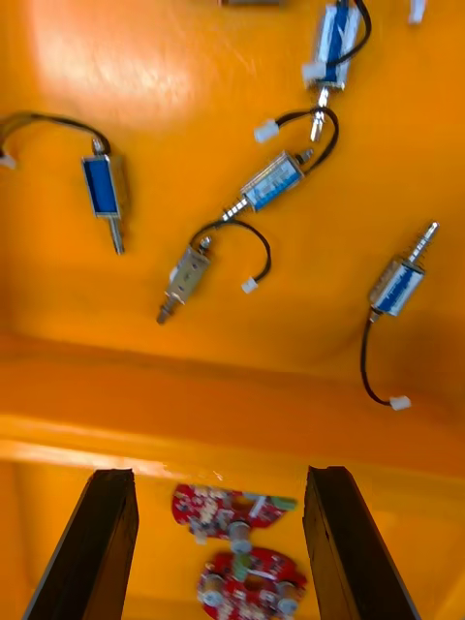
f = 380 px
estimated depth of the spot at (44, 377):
8.5 inches
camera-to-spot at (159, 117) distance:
7.4 inches
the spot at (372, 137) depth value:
7.4 inches
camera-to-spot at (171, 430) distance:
7.6 inches
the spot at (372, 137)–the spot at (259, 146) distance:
2.2 inches
